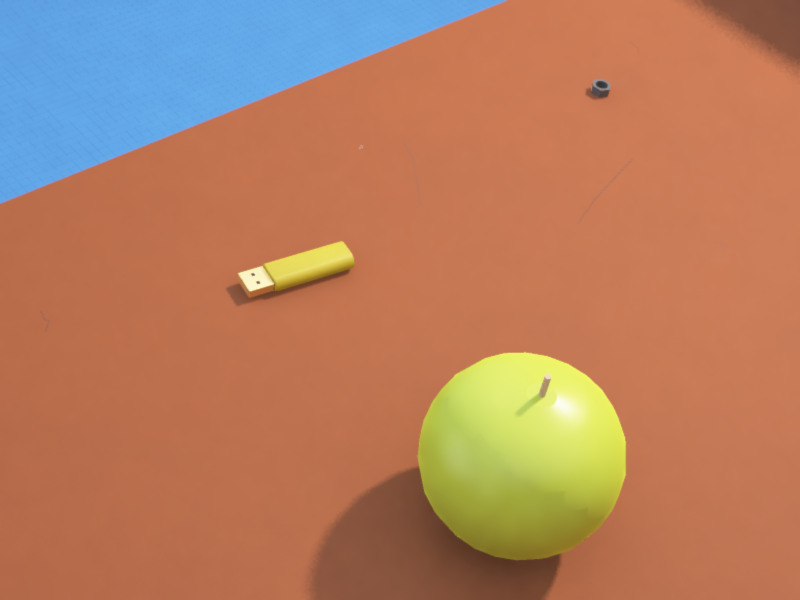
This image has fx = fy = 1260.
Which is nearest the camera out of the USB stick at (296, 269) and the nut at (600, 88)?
the USB stick
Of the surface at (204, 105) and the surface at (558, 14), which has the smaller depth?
the surface at (558, 14)
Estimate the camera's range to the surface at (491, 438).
around 43.3 cm
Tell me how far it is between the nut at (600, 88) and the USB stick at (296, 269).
around 22.8 cm
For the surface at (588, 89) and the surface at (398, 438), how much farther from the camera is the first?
around 18.5 cm
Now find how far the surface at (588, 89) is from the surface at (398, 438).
around 27.4 cm
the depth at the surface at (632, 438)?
around 52.6 cm
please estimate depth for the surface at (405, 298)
around 56.4 cm
